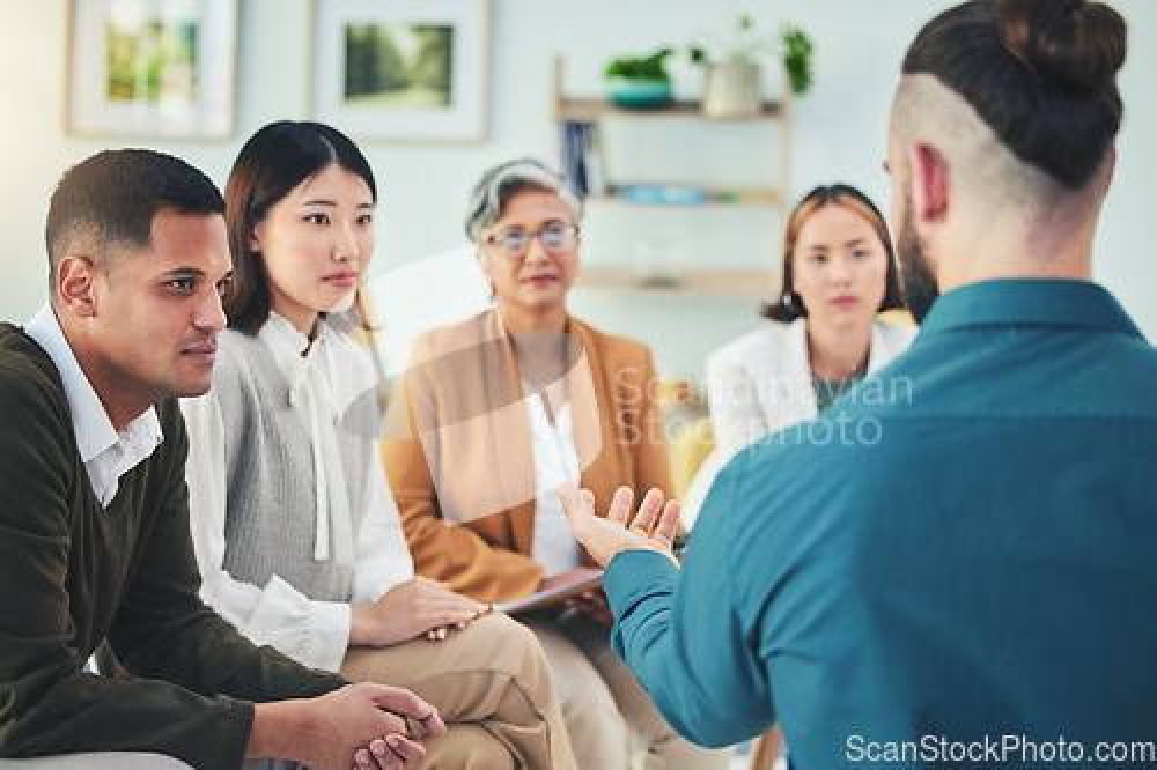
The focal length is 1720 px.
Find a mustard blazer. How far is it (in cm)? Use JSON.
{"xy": [494, 449], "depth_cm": 234.5}
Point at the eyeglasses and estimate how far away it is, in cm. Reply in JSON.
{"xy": [547, 239], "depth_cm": 264.5}
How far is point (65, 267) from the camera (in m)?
1.999
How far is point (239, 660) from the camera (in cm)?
221.3
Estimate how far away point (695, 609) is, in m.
1.838
